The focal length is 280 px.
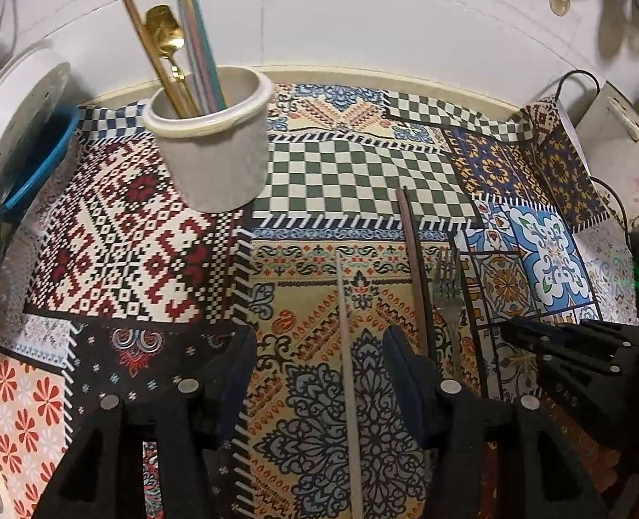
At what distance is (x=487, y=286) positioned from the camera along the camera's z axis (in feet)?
0.699

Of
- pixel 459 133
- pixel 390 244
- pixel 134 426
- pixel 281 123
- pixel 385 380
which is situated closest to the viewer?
pixel 134 426

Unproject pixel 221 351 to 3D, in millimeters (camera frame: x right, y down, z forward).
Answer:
(-64, 60, 169)

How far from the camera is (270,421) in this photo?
151mm

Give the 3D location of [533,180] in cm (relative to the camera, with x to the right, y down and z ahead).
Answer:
(30.2, -11.2, 30.3)

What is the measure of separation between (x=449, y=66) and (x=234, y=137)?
319mm

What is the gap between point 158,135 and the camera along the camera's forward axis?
0.141 meters

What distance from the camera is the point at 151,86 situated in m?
0.254

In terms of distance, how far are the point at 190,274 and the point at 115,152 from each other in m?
0.204

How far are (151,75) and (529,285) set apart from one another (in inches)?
19.24

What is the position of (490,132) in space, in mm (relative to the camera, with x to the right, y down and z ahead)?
(259, -193, 340)

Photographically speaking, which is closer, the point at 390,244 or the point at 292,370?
the point at 292,370

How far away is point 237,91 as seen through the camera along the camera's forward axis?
186 millimetres

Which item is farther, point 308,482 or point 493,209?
point 493,209

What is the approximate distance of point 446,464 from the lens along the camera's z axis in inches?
1.84

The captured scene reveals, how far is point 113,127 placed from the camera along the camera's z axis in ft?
0.836

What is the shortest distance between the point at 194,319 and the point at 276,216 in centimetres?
10.2

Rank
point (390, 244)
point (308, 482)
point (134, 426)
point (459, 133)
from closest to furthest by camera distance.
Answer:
1. point (134, 426)
2. point (308, 482)
3. point (390, 244)
4. point (459, 133)

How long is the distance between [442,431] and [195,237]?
0.206m

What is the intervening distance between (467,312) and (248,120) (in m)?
0.211

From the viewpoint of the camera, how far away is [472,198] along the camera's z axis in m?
0.262

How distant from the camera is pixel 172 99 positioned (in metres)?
0.163

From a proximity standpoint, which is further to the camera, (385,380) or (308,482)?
(385,380)
